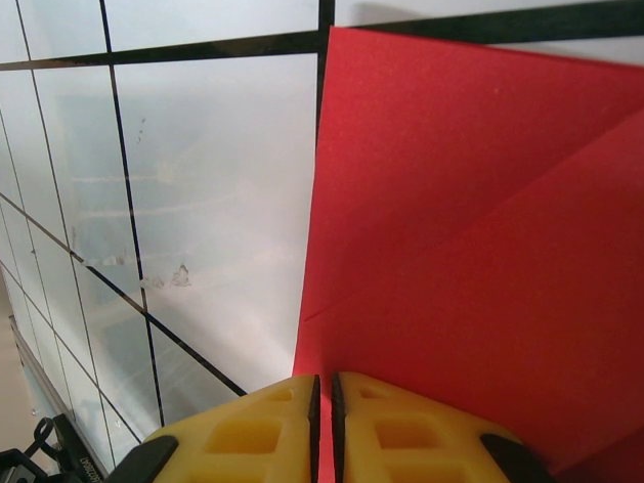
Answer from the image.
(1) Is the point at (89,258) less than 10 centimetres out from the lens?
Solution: no
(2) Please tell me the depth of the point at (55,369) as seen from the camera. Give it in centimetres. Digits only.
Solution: 38.1
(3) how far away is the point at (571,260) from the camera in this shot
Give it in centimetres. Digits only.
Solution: 5.4
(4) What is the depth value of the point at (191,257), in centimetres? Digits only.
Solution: 13.0
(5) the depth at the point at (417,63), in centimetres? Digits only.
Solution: 6.1
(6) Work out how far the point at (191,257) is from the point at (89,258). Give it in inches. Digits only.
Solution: 4.5
